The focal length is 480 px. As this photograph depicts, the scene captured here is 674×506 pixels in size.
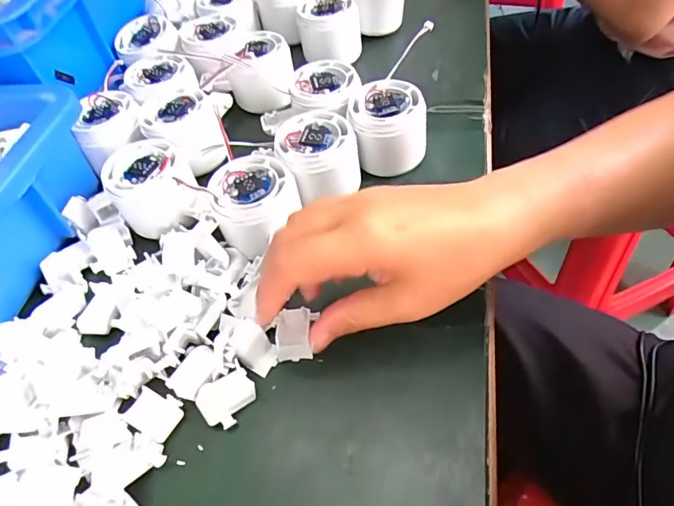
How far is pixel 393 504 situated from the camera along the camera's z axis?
235mm

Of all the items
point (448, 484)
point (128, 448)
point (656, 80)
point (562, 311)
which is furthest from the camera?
point (656, 80)

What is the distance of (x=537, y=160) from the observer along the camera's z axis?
0.28 metres

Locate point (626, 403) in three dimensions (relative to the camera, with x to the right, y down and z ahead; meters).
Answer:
(0.250, 0.129, 0.394)

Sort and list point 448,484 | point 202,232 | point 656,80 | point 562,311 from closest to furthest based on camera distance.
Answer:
point 448,484 → point 202,232 → point 562,311 → point 656,80

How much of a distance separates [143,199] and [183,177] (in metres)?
0.03

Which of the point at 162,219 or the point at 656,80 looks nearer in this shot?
the point at 162,219

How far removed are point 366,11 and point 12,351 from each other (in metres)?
0.42

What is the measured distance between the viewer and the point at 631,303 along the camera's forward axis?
0.92 metres

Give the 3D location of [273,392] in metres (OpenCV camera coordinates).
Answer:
(-0.036, 0.082, 0.280)

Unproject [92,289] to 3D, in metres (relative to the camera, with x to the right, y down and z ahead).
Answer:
(-0.166, 0.025, 0.335)

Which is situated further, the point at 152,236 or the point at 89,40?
the point at 89,40

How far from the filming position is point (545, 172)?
0.879 ft

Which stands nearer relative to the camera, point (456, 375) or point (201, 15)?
point (456, 375)

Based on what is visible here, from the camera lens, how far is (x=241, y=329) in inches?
11.50

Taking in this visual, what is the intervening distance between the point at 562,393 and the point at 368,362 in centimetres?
22.8

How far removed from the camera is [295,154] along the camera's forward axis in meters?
0.33

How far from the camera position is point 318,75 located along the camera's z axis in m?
0.39

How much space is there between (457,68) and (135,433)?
1.307ft

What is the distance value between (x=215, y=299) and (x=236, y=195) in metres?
0.07

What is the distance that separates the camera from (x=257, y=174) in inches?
12.85

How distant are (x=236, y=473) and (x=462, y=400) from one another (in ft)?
0.42

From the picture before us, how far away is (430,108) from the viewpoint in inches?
16.75
